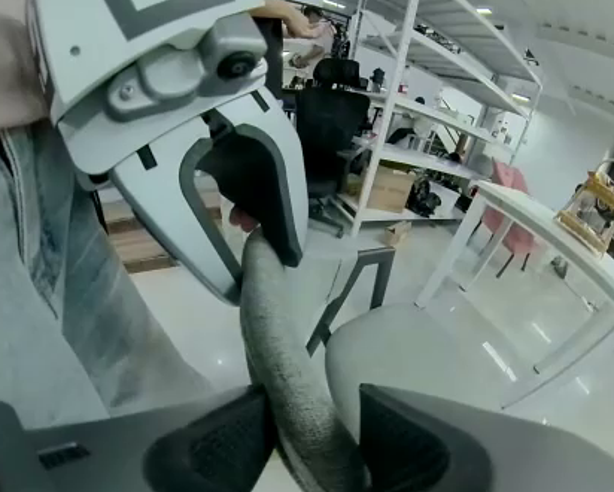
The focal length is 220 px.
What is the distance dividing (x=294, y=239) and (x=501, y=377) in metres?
1.429

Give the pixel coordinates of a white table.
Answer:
(534, 212)

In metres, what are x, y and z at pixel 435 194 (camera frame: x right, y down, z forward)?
(1.167, -0.493, 1.866)

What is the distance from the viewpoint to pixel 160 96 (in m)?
0.077

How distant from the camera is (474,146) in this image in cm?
236.7

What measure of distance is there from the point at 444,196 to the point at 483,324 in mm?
1272

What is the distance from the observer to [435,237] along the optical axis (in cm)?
200.0

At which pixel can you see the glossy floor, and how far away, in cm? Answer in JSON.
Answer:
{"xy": [191, 331], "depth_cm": 93.4}

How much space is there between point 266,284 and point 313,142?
65.92 inches

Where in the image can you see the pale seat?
[434, 346]

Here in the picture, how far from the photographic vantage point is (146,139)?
0.276 ft

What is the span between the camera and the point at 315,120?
154.8 centimetres

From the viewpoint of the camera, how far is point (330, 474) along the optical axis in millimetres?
62

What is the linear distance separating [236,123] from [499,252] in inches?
114.28

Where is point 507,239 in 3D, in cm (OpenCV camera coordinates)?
(171.5, -10.6, 153.2)

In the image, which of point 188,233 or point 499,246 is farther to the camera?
point 499,246

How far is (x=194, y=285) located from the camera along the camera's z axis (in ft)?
3.803

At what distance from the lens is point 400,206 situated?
1.783 meters

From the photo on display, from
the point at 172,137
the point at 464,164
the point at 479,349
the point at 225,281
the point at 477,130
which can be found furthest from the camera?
the point at 464,164

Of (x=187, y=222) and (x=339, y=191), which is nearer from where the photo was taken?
(x=187, y=222)
